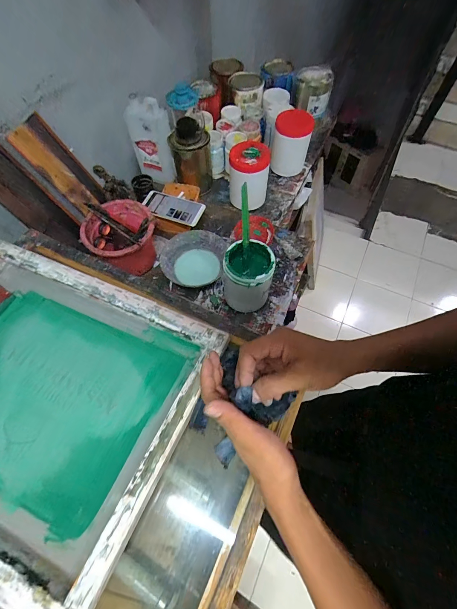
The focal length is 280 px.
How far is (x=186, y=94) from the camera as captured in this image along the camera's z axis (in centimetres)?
64.7

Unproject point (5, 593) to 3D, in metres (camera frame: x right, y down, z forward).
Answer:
(-0.220, 0.287, 0.282)

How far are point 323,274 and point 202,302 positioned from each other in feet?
3.791

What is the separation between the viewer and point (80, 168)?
67.1 cm

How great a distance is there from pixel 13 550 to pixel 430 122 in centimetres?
261.6

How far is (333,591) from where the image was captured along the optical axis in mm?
244

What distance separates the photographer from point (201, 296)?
26.22 inches

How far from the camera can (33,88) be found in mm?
866

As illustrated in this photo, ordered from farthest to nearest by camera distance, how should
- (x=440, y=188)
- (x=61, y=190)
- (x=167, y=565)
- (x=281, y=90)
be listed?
(x=440, y=188), (x=281, y=90), (x=61, y=190), (x=167, y=565)

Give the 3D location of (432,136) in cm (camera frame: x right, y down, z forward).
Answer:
(134.1, -110.8, 187.7)

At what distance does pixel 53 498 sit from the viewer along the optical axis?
35.2 cm

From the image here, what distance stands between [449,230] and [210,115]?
1616 millimetres

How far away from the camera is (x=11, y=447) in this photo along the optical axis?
378mm

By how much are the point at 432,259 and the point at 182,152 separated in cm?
157.5

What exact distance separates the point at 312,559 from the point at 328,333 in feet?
4.540

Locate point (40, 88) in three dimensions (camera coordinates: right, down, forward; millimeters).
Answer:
(-564, -650, 857)

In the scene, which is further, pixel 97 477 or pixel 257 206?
pixel 257 206

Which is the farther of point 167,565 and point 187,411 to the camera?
point 167,565

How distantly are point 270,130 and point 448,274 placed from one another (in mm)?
1407

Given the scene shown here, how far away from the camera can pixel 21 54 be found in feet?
2.630

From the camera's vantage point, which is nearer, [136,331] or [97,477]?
[97,477]

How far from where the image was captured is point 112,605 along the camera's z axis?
414mm

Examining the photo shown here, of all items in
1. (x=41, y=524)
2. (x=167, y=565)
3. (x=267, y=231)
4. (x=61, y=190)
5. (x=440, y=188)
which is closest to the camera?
(x=41, y=524)
